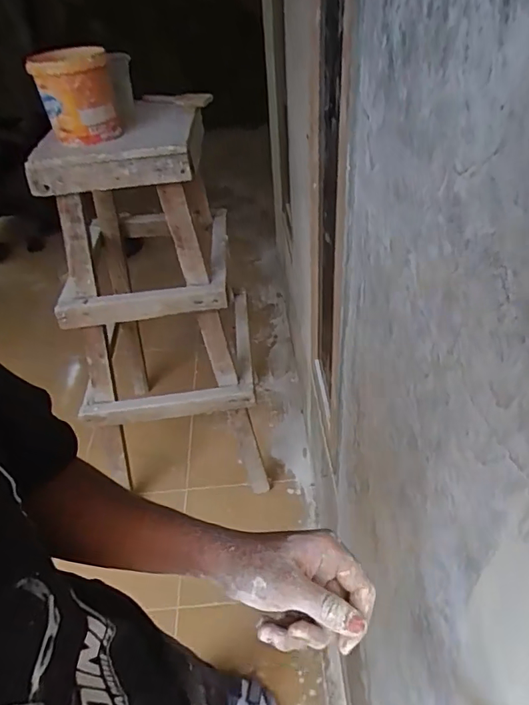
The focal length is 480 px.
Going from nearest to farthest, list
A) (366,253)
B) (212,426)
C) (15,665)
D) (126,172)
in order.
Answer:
1. (15,665)
2. (366,253)
3. (126,172)
4. (212,426)

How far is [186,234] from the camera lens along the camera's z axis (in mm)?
1041

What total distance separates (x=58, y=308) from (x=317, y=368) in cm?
64.6

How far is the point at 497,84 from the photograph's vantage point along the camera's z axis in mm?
259

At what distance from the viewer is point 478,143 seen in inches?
11.15

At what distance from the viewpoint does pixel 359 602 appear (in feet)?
1.095

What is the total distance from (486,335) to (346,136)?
0.443 meters

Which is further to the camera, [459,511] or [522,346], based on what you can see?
[459,511]

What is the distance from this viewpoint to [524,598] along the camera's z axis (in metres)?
0.278

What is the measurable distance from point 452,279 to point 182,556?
0.288 meters

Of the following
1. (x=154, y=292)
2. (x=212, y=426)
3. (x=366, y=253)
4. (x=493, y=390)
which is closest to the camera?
(x=493, y=390)

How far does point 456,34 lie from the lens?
0.986 ft

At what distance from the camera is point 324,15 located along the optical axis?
2.335 feet

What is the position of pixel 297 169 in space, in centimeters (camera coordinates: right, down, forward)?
(11.3, -62.9, 164.9)

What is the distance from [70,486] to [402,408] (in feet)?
1.053

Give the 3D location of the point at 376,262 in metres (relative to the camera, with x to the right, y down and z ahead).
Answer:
(0.126, -0.101, 0.538)

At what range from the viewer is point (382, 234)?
50.7cm

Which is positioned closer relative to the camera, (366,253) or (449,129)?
(449,129)

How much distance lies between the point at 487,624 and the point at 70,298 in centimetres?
102.7

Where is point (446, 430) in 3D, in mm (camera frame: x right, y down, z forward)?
(141, 60, 372)

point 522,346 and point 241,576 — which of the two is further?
point 241,576

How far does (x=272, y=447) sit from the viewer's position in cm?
171.0

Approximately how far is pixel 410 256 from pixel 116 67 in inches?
33.14
